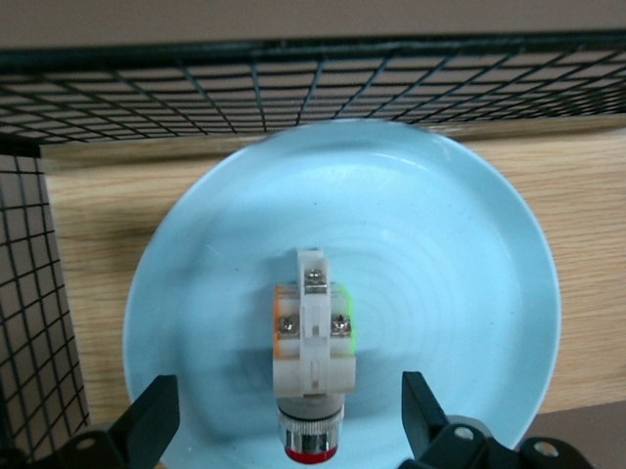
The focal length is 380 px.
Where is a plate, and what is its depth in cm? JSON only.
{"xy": [459, 255], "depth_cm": 17.4}
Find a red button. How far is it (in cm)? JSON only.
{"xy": [310, 337], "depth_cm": 13.5}
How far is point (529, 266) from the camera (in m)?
0.17
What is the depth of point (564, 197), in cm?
18.1
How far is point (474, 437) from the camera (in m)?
0.10
